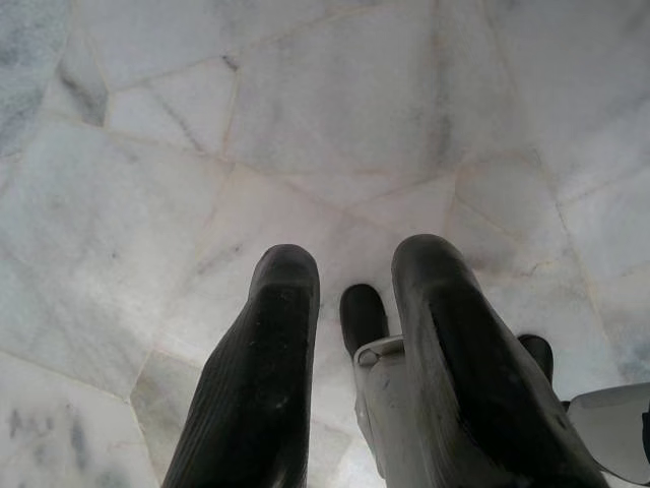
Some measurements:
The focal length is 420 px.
[request] What depth would a depth sensor at the camera report for the surface at (160, 317)?
[reply] From where the picture was taken, the surface at (160, 317) is about 64.7 cm away.
[request] Depth estimate for the surface at (327, 102), please.
[reply] The estimated depth of the surface at (327, 102) from the camera is 66.3 cm.
[request] Give the 3D distance separating the surface at (613, 337) and the surface at (160, 317).
[reply] As the crow flies, the surface at (613, 337) to the surface at (160, 317) is 72.3 cm.
[request] Checking: how far is the surface at (316, 49) from my camera right now?
[reply] The camera's distance to the surface at (316, 49) comes out to 66.6 cm.
[request] please estimate depth for the surface at (89, 232)
[reply] The z-distance from the camera to the surface at (89, 232) is 65.1 cm.
[request] Taking depth into account, what's the distance between the surface at (316, 49) and the surface at (342, 333)?
[reply] Going straight from the surface at (316, 49) to the surface at (342, 333) covers 46.0 cm.
